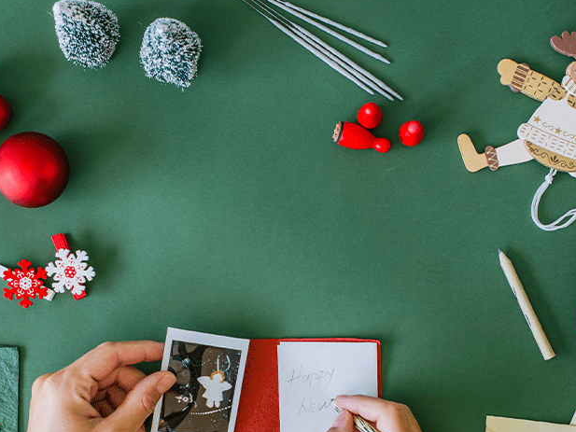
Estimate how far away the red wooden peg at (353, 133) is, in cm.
60.3
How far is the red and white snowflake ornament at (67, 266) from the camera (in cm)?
61.0
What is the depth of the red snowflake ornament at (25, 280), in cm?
61.0
